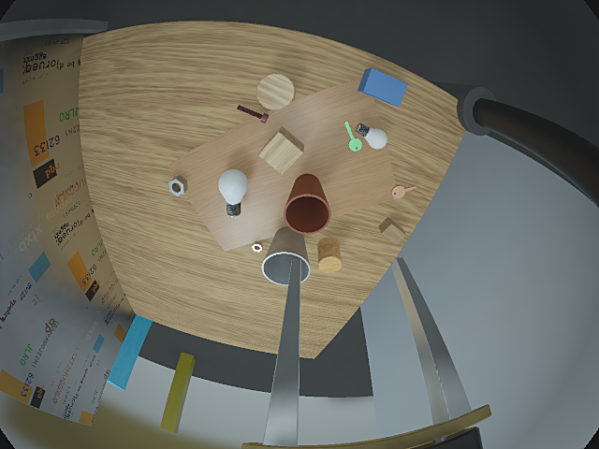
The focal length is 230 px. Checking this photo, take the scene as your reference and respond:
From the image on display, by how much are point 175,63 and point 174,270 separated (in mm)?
491

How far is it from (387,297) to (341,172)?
74.1 cm

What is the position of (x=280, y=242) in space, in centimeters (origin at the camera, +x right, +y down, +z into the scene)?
(-3.3, 3.1, 38.3)

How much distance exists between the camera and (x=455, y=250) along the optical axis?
579 mm

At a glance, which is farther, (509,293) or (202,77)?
(509,293)

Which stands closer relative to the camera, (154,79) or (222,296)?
(154,79)

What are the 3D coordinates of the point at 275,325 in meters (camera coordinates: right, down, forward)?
(-0.075, 0.320, 0.660)

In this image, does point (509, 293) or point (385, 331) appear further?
point (385, 331)

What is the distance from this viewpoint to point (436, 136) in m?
0.319

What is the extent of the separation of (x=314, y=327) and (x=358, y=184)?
48.8cm

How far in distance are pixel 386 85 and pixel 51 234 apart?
2.293ft

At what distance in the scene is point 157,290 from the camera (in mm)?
596

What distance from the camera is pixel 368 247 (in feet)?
1.517

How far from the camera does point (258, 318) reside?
0.638 m

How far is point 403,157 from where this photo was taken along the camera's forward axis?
0.347 m

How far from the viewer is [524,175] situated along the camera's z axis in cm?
35.0

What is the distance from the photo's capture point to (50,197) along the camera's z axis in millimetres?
263
